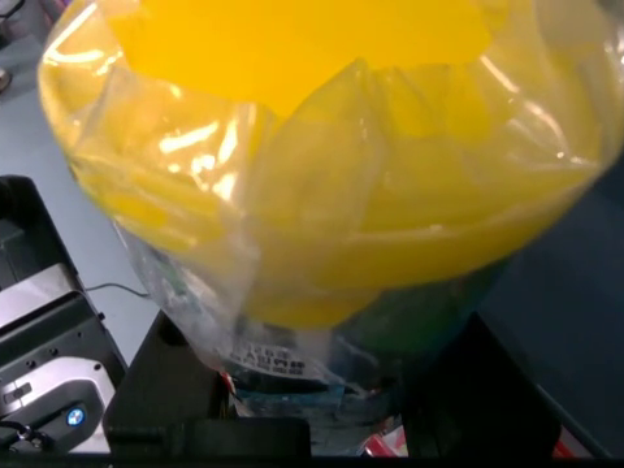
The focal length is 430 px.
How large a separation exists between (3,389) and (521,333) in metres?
0.472

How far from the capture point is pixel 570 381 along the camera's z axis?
0.763 ft

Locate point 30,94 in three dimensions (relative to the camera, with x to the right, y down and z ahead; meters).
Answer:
(-1.434, -0.714, 2.048)

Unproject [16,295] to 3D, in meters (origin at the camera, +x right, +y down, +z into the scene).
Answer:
(-0.331, 0.069, 0.448)

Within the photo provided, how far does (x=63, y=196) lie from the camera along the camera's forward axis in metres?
1.611

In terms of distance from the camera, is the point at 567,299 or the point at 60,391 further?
the point at 60,391

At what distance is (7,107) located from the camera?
78.87 inches

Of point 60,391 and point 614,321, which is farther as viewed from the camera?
point 60,391

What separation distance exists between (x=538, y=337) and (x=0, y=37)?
3191mm

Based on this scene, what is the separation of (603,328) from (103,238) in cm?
152.0

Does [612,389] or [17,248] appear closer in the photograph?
[612,389]

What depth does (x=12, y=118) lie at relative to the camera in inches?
76.57

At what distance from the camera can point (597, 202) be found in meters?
0.299

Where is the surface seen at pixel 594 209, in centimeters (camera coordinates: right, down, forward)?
(18.0, -1.5, 29.4)

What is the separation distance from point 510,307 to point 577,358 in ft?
0.128

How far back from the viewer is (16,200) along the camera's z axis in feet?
1.743

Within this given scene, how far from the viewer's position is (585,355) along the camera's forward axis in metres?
0.239

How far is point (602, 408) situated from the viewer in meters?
0.224

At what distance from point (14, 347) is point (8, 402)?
0.055 metres

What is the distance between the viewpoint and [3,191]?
0.511 meters

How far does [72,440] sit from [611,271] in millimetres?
478
